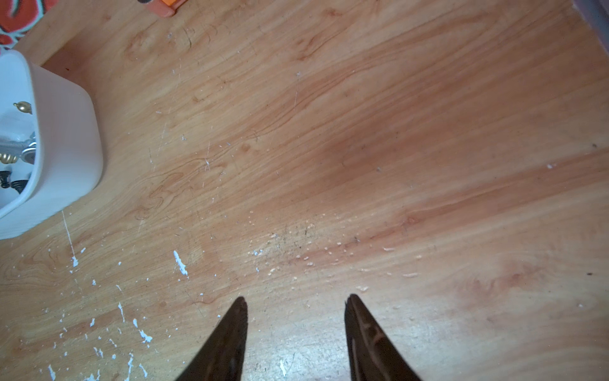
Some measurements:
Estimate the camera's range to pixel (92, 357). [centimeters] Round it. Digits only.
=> 26
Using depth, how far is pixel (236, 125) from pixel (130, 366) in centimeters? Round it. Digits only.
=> 28
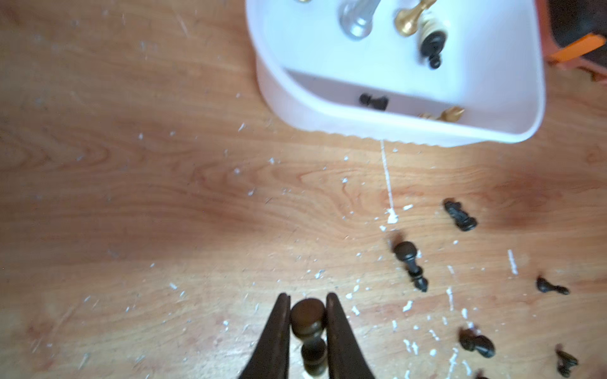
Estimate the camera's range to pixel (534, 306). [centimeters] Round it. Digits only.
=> 25
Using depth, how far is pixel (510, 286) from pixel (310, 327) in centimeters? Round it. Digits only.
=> 28
